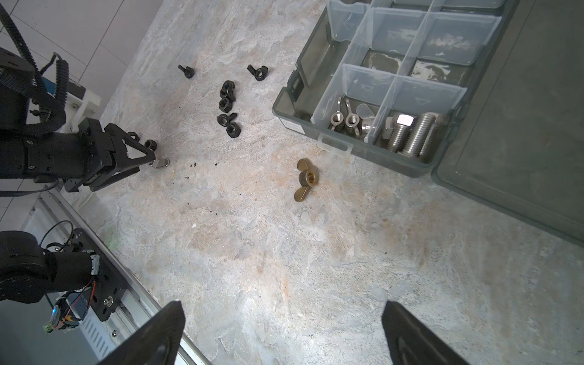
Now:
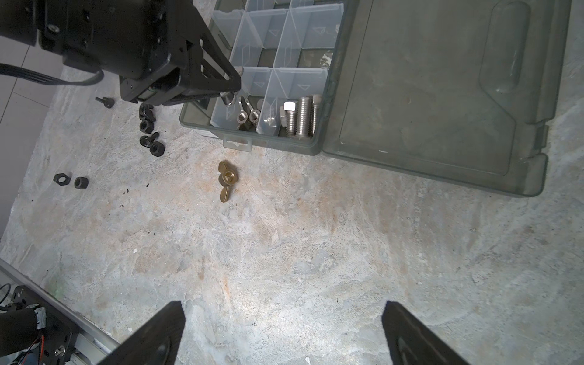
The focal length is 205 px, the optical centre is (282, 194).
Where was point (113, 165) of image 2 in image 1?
[184, 136]
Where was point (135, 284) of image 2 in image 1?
[189, 258]
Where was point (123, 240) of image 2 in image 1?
[183, 212]
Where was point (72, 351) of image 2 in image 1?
[118, 304]
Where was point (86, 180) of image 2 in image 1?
[155, 144]
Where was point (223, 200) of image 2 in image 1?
[297, 199]
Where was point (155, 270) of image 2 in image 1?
[212, 250]
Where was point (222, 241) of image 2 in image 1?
[289, 240]
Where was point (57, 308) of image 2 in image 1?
[109, 259]
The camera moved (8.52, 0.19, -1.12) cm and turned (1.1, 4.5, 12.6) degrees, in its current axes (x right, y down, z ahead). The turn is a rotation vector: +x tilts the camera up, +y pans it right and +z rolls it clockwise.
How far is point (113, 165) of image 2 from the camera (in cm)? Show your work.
In image 1: (184, 136)
Lens distortion: small
With the camera's turn undone = (184, 136) rotated by (-1.1, -4.5, -12.6) degrees = (154, 163)
Parallax in x = 154 - 113 = 41 px
Pixels from centre = 154 - 282 = -128 px
Depth = (focal length · move right - pixels from centre · move ahead) / parallax = (205 · 8.52 - (-128) · (-1.12)) / 41 = (1746.6 - 143.36) / 41 = 1603.24 / 41 = 39.1 cm
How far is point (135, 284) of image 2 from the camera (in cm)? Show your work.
In image 1: (189, 258)
Lens distortion: small, but non-square pixels can throw off triangulation
Depth ≈ 32.7 cm
